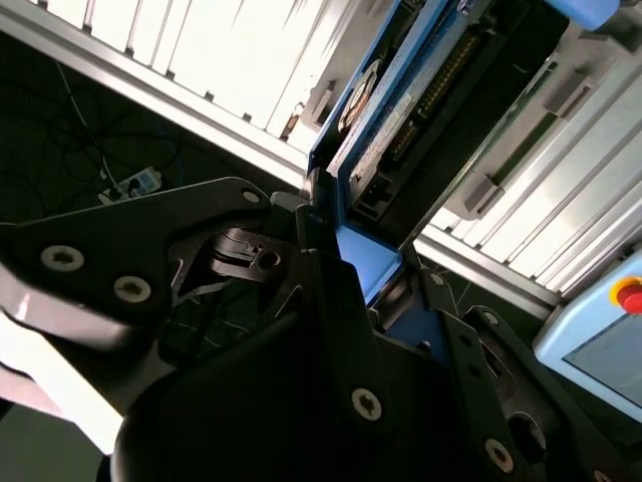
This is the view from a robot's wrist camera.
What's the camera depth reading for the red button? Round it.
approximately 40cm
